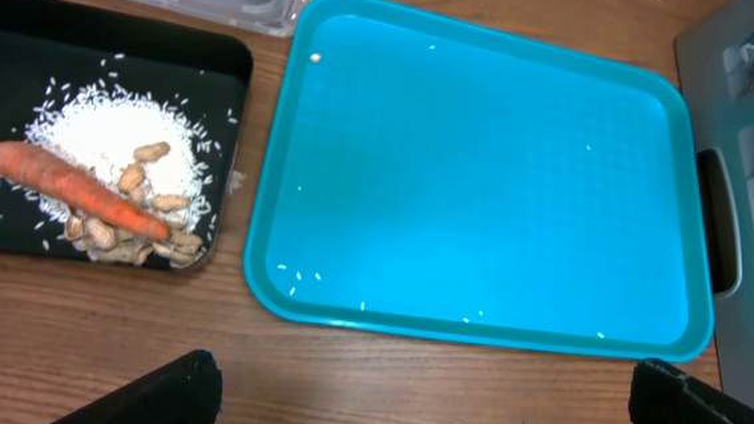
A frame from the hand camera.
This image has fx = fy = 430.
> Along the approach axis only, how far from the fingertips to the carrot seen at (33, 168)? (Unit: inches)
About 8 in.
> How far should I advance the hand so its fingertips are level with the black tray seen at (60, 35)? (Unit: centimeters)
29 cm forward.
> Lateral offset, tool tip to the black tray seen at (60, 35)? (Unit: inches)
About 11 in left, I think.
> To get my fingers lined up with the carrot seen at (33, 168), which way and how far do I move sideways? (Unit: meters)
0.25 m left, more or less.
